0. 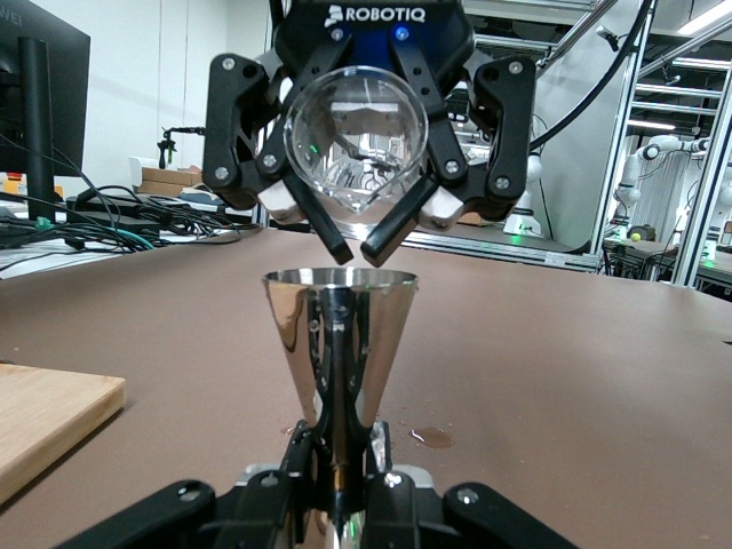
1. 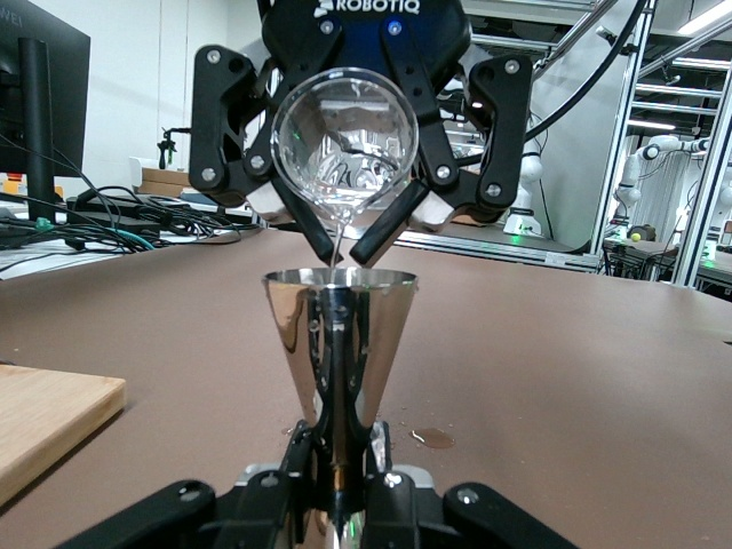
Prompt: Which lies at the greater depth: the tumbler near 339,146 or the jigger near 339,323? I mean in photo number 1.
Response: the tumbler

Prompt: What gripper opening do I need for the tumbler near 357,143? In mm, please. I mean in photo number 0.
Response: 55 millimetres

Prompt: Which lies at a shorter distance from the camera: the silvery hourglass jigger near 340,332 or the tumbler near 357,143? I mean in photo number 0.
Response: the silvery hourglass jigger

